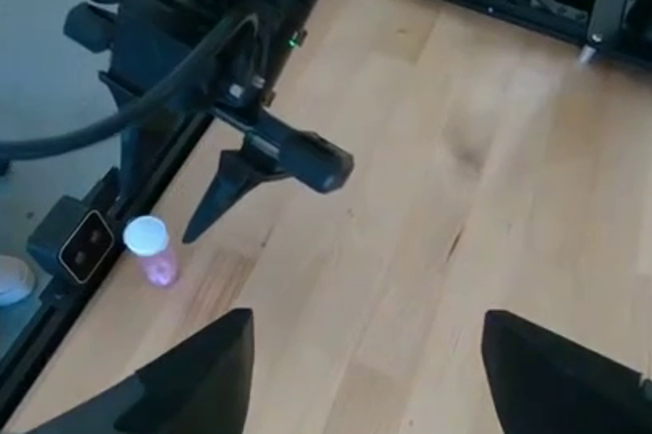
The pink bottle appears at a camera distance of 34 cm.
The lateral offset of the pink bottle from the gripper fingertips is 12 cm left.
